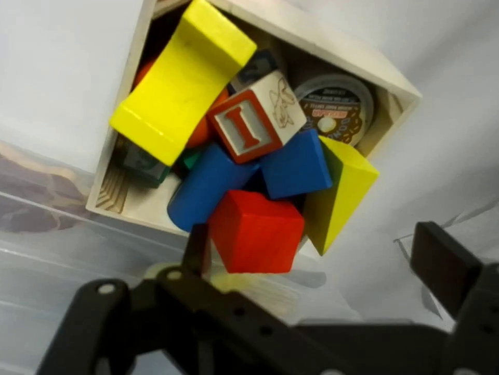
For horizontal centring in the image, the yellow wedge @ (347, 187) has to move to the left.
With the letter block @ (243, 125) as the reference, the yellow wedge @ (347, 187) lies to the right in the picture.
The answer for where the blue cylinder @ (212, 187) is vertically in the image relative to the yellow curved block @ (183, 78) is down.
